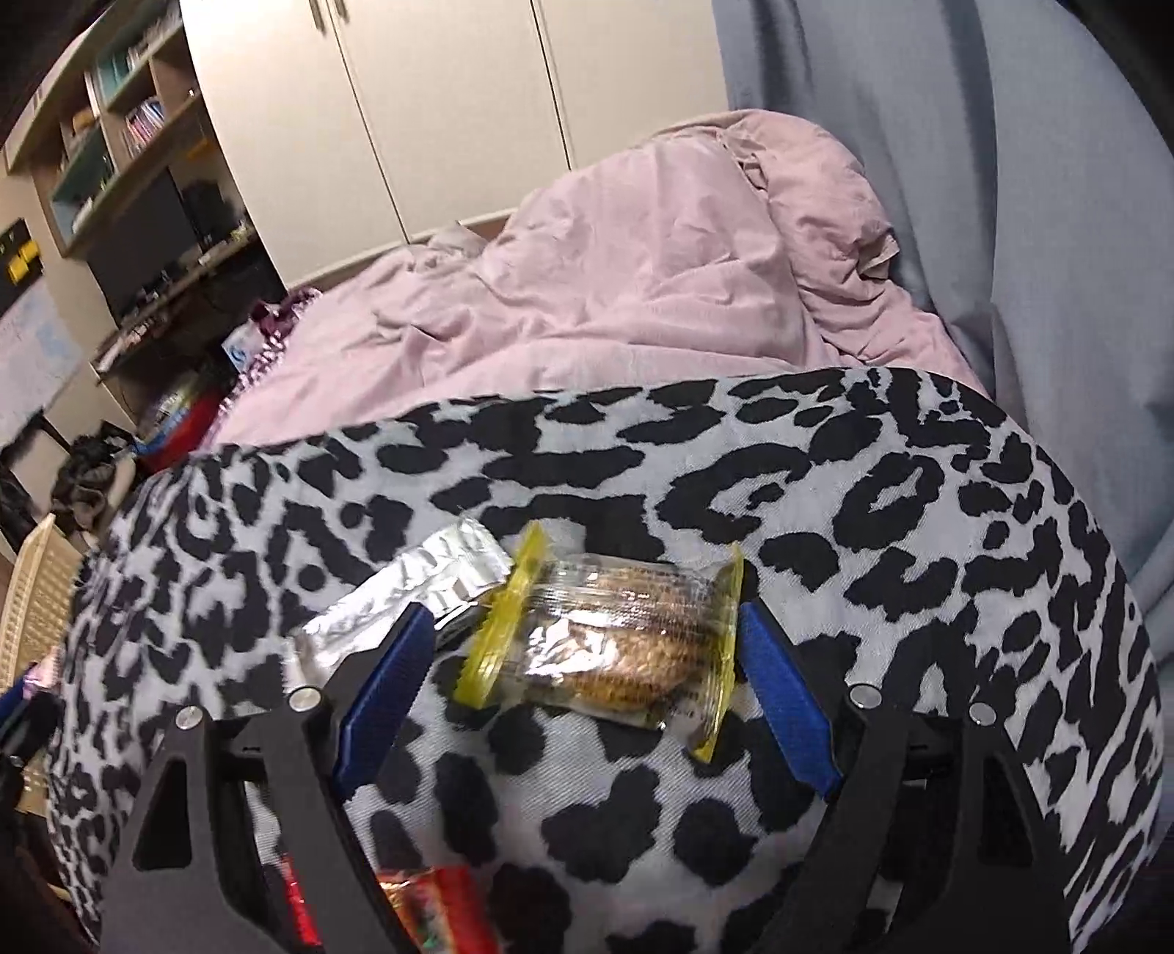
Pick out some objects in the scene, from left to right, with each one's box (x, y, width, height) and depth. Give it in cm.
pink blanket: [216, 111, 765, 334]; 47.6 cm
silver foil packet: [283, 518, 230, 173]; 13.8 cm
clear yellow snack package: [453, 522, 290, 240]; 10.2 cm

